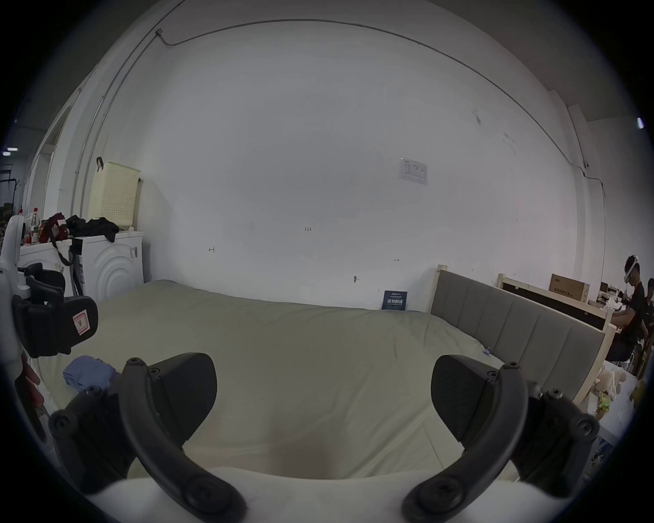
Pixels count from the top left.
the spot at (168, 351) further than 90 centimeters from cam
no
Which is at less depth: the spot at (406, 285) or the spot at (327, 136)?
the spot at (327, 136)
How far is the spot at (310, 174) from where the picture was taken?
about 112.7 centimeters
What's the camera depth reading for the spot at (434, 170)?
about 116.6 centimeters
i need the depth for the spot at (237, 111)
about 101.4 centimeters
